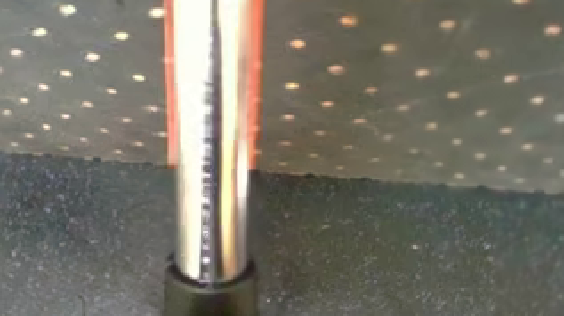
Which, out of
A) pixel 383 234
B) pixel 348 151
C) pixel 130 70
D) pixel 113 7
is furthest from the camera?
pixel 383 234

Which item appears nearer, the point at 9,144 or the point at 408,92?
the point at 408,92

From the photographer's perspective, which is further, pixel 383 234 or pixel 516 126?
pixel 383 234

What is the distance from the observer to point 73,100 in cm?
22.3

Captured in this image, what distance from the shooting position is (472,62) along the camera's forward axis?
181mm

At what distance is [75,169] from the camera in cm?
28.3

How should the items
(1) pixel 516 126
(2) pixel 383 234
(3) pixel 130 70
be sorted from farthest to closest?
(2) pixel 383 234 > (1) pixel 516 126 > (3) pixel 130 70

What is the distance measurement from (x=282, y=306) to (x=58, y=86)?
0.138 metres

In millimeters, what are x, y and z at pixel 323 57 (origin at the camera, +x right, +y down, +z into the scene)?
(12, -30, 182)

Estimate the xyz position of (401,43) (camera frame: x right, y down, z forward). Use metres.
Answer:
(0.033, -0.032, 0.173)

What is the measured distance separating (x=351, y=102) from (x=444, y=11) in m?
0.058

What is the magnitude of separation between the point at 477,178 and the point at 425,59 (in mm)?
109

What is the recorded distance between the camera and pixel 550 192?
0.282 meters

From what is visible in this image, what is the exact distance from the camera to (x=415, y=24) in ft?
0.534

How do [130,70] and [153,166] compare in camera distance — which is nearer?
[130,70]

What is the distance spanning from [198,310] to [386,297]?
0.199 m

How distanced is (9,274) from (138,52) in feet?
0.486

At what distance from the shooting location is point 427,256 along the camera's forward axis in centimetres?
27.3

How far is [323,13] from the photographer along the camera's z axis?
160mm

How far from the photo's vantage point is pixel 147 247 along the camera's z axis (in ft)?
0.892

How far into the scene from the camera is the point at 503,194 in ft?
0.927

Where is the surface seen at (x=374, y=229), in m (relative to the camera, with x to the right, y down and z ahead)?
(0.042, 0.034, 0.277)

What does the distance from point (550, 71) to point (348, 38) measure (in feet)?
0.205
